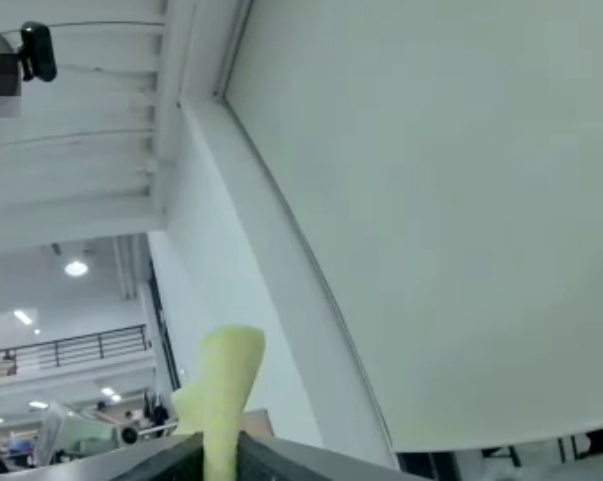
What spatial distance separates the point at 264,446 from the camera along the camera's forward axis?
7.8cm

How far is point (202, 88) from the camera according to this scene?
1.422 meters

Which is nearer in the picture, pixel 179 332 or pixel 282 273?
pixel 282 273

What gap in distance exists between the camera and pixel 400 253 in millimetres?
695

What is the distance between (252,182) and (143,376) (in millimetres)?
6172

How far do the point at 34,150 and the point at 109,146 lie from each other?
53.7 cm

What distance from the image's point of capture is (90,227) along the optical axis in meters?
1.723

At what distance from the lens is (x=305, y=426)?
2.155 feet

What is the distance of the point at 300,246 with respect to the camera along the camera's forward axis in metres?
0.973

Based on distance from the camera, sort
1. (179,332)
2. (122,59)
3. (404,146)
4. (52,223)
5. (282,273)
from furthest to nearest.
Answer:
(179,332) > (52,223) > (122,59) > (282,273) > (404,146)

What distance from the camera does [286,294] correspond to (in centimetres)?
82.6

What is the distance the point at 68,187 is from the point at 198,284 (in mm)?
1420

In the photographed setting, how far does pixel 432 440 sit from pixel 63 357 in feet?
24.342

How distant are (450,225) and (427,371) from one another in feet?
1.114

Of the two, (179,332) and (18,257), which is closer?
(179,332)

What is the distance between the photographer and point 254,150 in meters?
1.226

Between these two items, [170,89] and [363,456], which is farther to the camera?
[170,89]

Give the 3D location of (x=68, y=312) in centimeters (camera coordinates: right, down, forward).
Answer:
(-563.2, 155.7, 483.1)

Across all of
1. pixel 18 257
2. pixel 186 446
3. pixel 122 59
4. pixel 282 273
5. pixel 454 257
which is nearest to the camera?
pixel 186 446

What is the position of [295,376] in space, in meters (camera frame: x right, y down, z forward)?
(-0.003, 0.376, 0.701)

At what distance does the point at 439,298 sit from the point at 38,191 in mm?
2498

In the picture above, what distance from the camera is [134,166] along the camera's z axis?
1877mm

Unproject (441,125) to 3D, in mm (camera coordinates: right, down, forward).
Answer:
(308, -253, 591)
